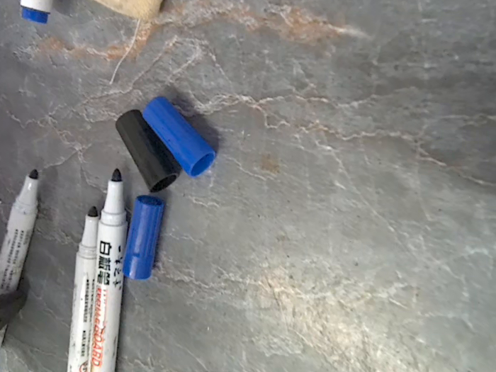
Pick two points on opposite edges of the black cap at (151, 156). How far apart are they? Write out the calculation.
Physical size ≈ 3.6 cm
Opposite edges: (127, 112), (168, 185)
Size in pixels = sqrt((168 - 127)^2 + (185 - 112)^2) = 84 px
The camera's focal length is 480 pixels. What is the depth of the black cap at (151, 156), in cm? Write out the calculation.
Distance = focal length * physical size / size in pixels = 480 * 3.6 / 84 = 20.6 cm
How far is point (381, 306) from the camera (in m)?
0.166
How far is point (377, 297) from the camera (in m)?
0.167
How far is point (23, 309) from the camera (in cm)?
28.7
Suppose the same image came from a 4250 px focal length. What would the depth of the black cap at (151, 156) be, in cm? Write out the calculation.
Distance = focal length * physical size / size in pixels = 4250 * 3.6 / 84 = 182.1 cm
